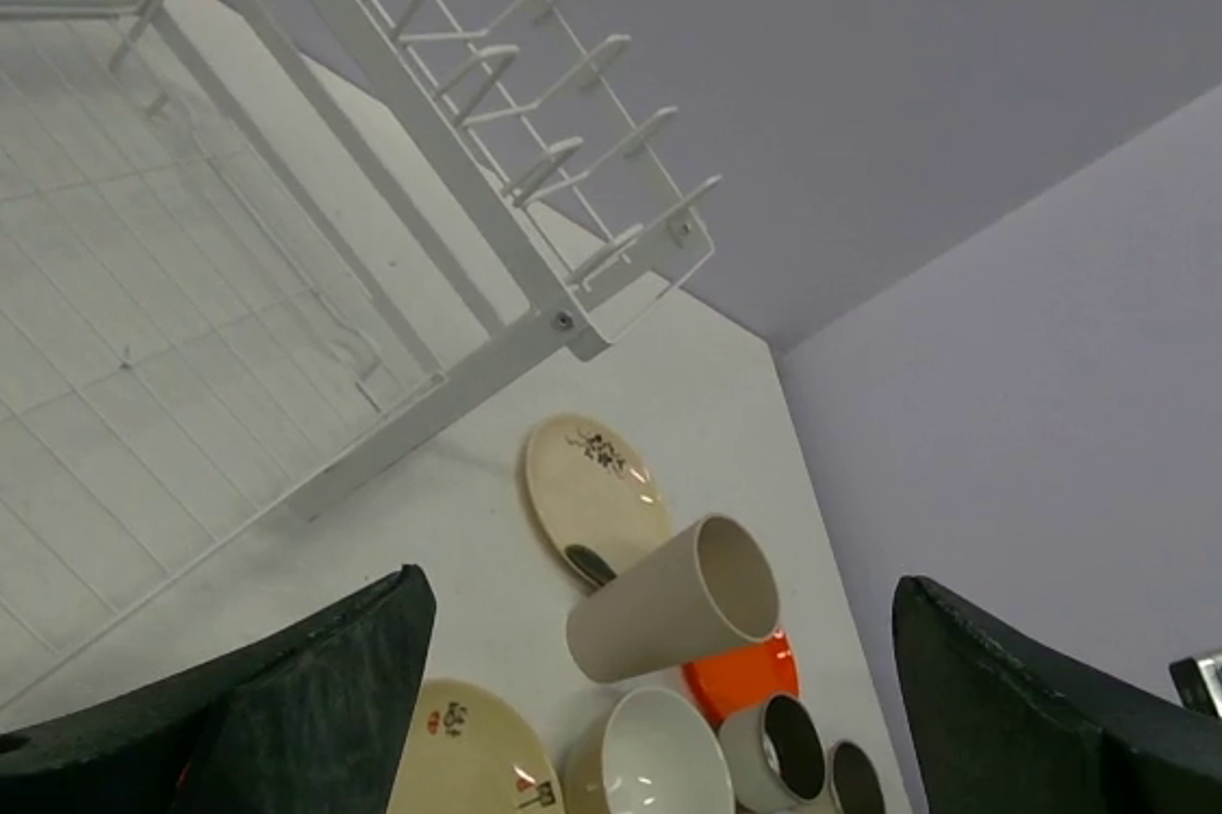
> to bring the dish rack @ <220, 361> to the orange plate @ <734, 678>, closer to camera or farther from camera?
farther
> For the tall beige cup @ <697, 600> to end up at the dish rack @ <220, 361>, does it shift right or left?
left
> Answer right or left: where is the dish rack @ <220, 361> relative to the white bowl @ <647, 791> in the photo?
left
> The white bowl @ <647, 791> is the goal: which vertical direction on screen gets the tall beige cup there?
down
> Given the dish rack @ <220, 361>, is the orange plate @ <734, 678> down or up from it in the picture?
down
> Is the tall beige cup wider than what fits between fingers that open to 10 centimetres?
no
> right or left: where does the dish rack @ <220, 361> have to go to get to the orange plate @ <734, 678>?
right
